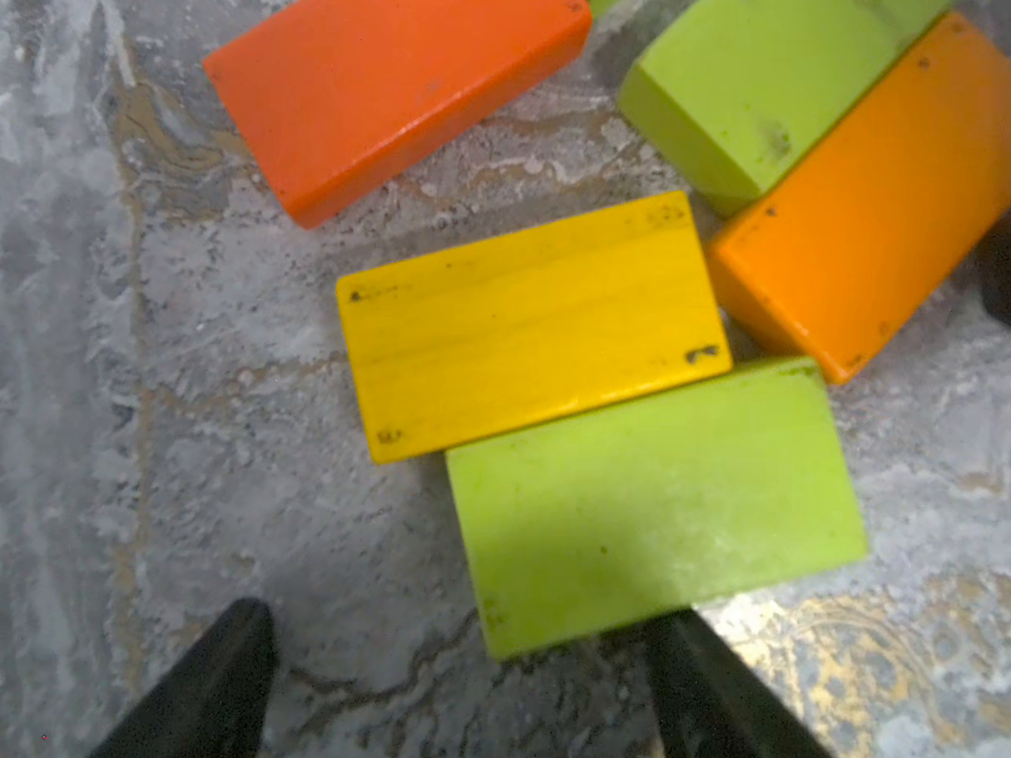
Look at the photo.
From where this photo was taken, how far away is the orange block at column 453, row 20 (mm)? around 91 millimetres
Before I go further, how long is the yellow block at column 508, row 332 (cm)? around 5.6 centimetres
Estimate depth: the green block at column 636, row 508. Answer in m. around 0.082 metres
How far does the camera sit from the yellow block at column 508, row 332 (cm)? around 8.6 centimetres
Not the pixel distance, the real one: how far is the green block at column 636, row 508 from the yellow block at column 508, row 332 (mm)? around 31 millimetres
